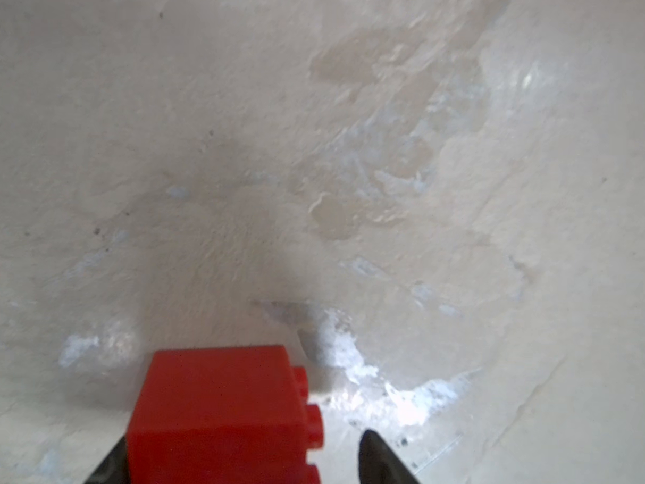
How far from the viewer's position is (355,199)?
0.336 ft

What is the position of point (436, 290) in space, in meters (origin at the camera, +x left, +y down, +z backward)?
(-0.032, 0.013, -0.114)

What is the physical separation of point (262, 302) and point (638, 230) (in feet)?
0.37

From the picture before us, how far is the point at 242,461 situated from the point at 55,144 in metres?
0.08

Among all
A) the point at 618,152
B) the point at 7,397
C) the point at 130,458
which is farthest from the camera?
the point at 618,152

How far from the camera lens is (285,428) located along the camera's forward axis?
0.07 meters

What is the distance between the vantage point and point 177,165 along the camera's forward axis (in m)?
0.09

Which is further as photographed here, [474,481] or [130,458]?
[474,481]

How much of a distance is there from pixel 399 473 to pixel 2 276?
108mm

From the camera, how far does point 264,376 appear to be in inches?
3.50

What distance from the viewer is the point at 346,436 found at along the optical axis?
0.12 m

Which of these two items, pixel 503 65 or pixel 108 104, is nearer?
pixel 108 104

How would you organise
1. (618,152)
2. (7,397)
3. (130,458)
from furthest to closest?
(618,152) → (7,397) → (130,458)

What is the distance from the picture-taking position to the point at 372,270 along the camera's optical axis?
0.11 meters

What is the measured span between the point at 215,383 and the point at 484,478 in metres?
0.10

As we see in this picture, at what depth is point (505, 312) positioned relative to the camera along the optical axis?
0.400 feet

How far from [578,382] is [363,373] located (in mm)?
71

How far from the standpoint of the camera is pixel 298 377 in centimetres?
9.8

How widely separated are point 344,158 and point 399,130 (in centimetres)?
1.6

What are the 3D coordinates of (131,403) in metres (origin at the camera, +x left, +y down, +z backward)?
(0.057, 0.045, -0.097)

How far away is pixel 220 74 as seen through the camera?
0.09 m

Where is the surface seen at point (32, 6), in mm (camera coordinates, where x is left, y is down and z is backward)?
(68, -52, -72)

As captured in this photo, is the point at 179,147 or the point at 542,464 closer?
the point at 179,147
